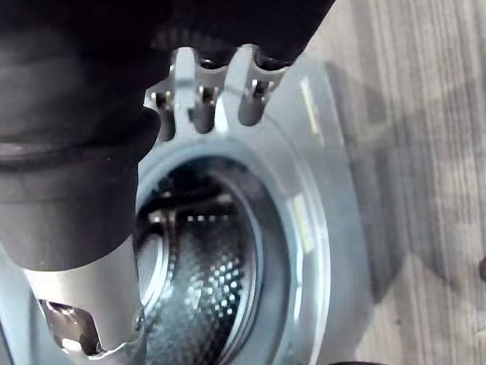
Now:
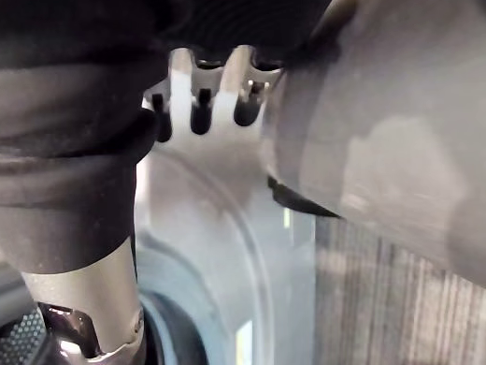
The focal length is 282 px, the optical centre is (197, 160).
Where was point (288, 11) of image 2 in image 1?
on the gripper
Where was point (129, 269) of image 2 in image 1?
on the gripper
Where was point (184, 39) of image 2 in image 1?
on the gripper
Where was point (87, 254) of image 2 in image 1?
on the gripper
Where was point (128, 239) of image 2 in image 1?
on the gripper
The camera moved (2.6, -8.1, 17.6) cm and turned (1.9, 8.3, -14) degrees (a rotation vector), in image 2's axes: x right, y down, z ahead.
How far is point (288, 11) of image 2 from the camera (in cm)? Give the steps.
Same point in image 1: it moves with the camera, so can't triangulate
Depth by eye ≈ 6.4 cm
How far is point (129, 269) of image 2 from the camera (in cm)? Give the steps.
Same point in image 1: it moves with the camera, so can't triangulate
Depth by eye ≈ 8.7 cm
